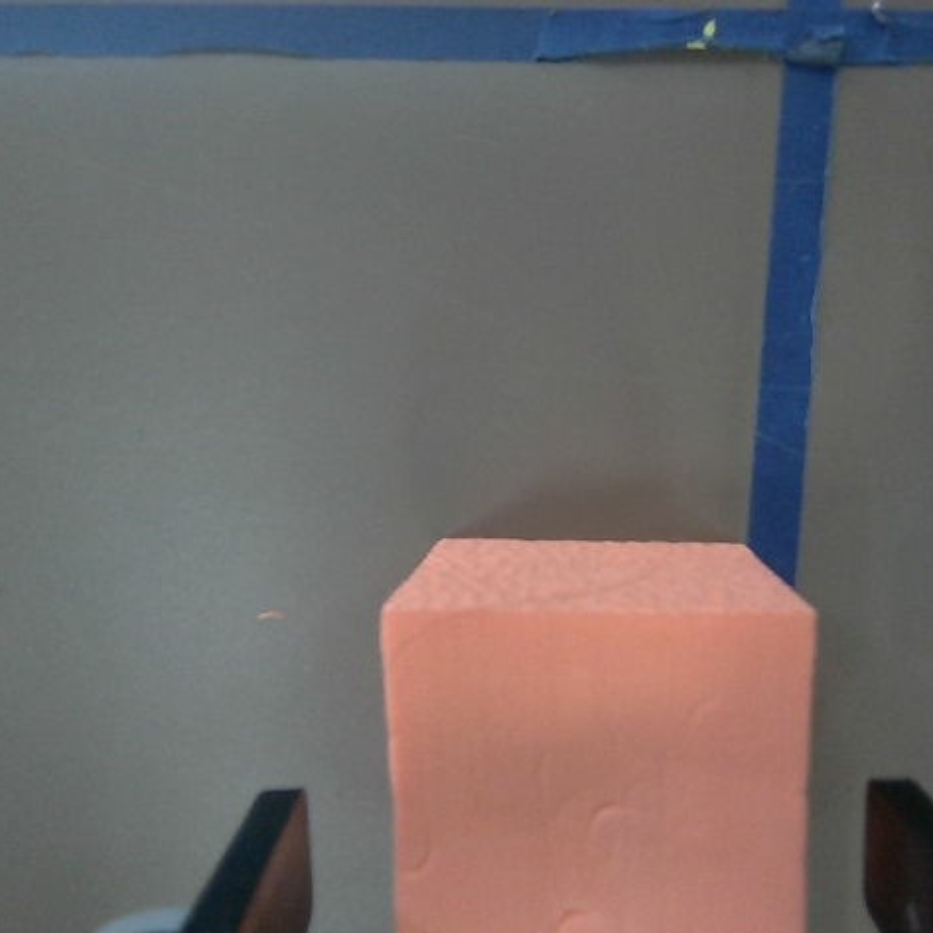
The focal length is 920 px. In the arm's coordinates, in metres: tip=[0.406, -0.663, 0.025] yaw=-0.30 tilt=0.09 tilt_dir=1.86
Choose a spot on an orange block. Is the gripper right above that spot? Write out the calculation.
Orange block: pixel (598, 701)
Going straight down, the gripper lands at: (581, 807)
Gap right in the picture ≈ 0.003 m
Gap up in the picture ≈ 0.029 m
Picture right, in the arm's axes = (cos(yaw), sin(yaw)) = (cos(-0.30), sin(-0.30)) = (0.955, -0.296)
Picture up, in the arm's axes = (-sin(yaw), cos(yaw)) = (0.296, 0.955)
Move = gap right · picture right + gap up · picture up = 0.003 · (0.955, -0.296) + 0.029 · (0.296, 0.955) = (0.011, 0.027) m
Goal = tip + move = (0.406, -0.663) + (0.011, 0.027) = (0.417, -0.636) m
Length of the move = √(0.011² + 0.027²) = 0.029 m
Lined up (within 0.02 m)? 0.029 ≥ 0.02, so no
